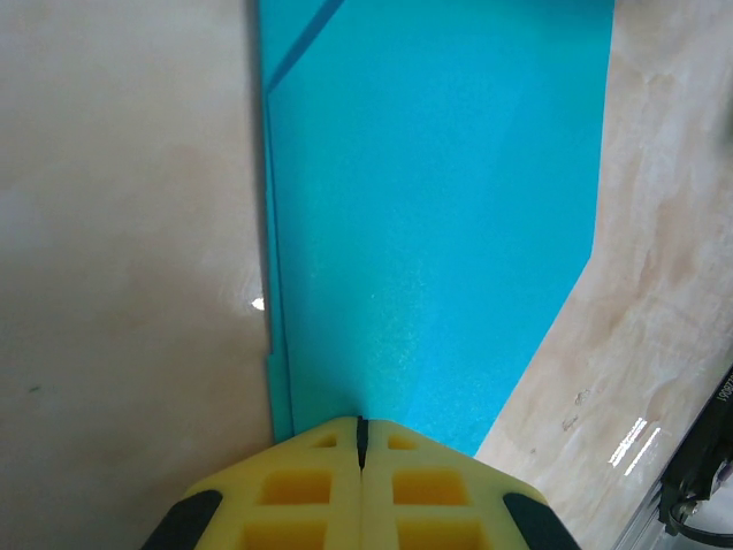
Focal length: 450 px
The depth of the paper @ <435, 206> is nine centimetres.
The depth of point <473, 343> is eleven centimetres.
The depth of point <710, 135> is eighteen centimetres.
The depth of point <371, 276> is eight centimetres.
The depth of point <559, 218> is twelve centimetres.
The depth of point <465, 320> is eleven centimetres.
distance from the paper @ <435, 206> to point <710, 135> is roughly sixteen centimetres
